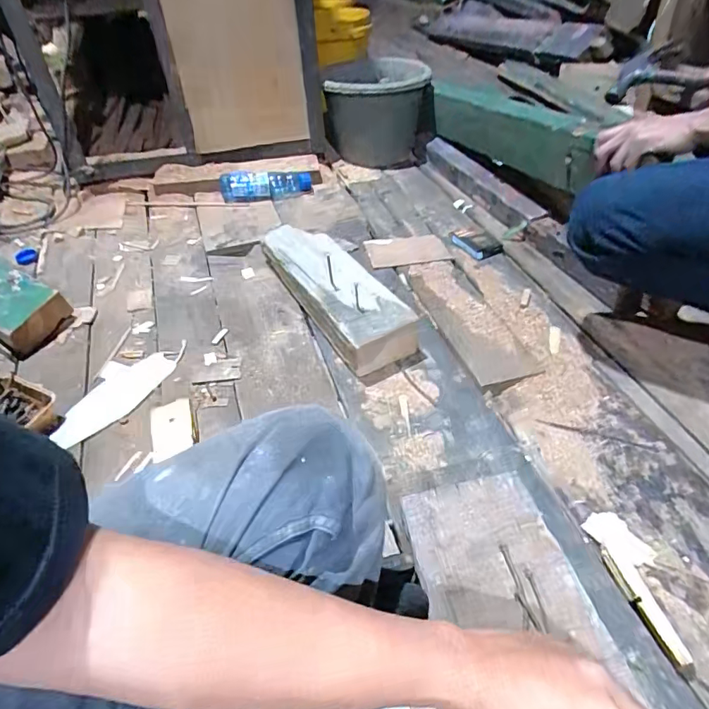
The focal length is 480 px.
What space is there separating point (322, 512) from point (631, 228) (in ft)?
1.622

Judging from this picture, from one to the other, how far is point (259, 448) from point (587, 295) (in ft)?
2.260

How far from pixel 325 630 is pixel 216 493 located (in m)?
0.113

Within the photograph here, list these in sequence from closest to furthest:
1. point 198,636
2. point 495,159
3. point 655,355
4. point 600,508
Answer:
point 198,636, point 600,508, point 655,355, point 495,159

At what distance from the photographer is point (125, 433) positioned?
69.2 cm

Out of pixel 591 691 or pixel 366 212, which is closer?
pixel 591 691

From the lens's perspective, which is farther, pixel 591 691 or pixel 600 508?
pixel 600 508

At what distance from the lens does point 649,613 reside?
1.509 feet

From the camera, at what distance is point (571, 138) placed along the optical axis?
2.637ft

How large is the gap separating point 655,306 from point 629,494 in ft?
1.155

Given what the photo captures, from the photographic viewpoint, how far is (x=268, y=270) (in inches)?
38.61

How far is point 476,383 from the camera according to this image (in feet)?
2.335

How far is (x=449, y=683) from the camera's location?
0.937ft

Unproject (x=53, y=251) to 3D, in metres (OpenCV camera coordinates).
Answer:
(-0.686, -0.235, 1.103)

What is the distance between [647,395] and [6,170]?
5.521ft

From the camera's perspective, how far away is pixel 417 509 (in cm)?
47.3

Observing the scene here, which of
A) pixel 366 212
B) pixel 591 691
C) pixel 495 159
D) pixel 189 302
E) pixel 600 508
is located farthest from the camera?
pixel 366 212

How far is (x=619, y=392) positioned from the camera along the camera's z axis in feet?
2.244

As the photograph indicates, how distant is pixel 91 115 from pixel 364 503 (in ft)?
5.744

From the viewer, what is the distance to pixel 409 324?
719 millimetres

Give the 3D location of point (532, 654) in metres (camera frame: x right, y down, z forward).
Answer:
(0.113, 0.191, 0.309)

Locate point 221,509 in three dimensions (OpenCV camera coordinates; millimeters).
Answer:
(-89, 104, 326)

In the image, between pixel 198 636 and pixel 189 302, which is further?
pixel 189 302
